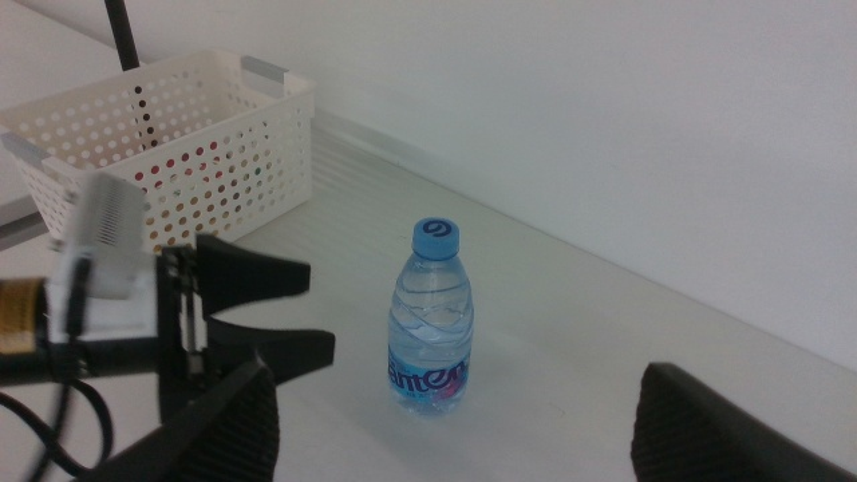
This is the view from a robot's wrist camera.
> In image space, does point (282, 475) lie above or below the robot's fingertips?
Below.
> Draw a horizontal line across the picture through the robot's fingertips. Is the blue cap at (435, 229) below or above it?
Above.
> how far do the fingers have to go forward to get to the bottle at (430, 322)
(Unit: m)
0.271 metres.
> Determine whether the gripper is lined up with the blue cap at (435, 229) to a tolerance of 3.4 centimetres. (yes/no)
No.
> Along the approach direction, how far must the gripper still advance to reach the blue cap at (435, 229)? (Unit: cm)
27.3 centimetres.
